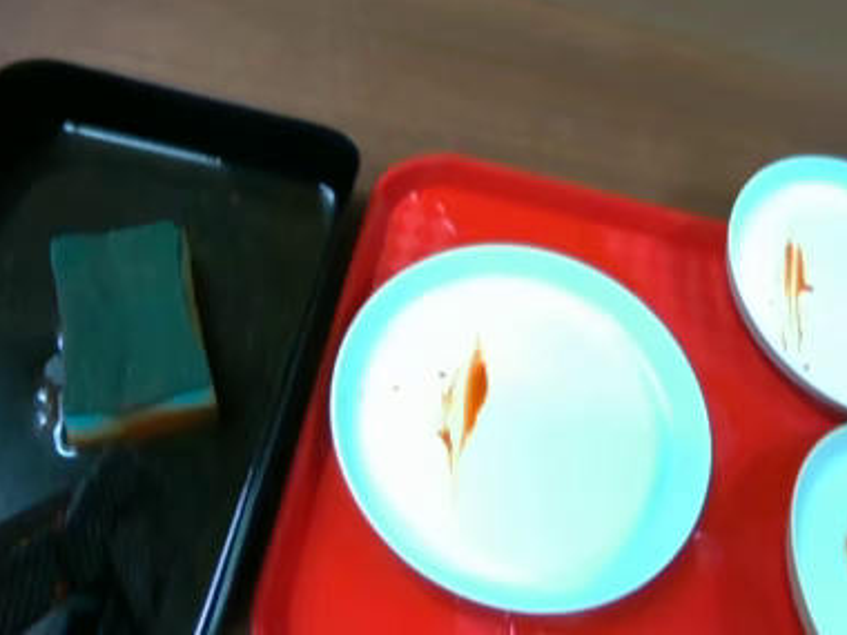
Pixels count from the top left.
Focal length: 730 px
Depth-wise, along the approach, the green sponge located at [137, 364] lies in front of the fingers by 174mm.
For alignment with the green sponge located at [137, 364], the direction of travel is left.
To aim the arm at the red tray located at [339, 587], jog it 78mm to the left and 186mm down.
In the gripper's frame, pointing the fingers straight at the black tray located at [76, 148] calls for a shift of 247mm to the left and 57mm down.
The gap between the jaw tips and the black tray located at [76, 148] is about 393mm.
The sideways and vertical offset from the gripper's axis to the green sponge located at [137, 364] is 164mm to the left and 108mm down.
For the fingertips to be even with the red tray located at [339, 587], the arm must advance 130mm.
